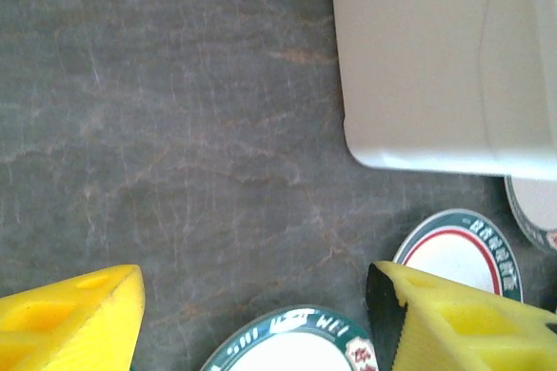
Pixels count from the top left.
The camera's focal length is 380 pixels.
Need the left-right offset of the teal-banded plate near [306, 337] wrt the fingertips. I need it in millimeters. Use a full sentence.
The TCP must translate sideways to align with the teal-banded plate near [306, 337], by 41 millimetres to the right.
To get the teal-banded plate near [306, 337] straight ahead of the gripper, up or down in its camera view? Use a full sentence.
To aim directly at the teal-banded plate near [306, 337], the end effector must shift, in its own camera frame, down.
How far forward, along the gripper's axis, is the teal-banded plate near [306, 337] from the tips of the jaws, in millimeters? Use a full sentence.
Counting only the direction the gripper points, the teal-banded plate near [306, 337] is ahead of the jaw tips by 121 millimetres.
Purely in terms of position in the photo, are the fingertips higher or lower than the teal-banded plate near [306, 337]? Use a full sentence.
The fingertips are higher in the photo.
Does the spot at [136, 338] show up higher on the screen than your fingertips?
No.
